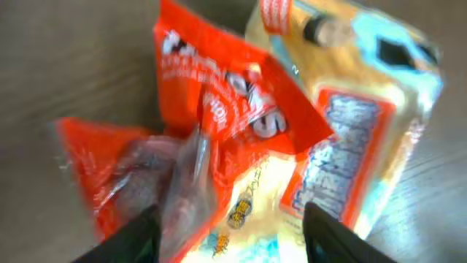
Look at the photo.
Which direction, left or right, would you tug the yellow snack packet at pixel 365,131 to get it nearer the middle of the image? Left.
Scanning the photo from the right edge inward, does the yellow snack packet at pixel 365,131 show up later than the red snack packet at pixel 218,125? No.
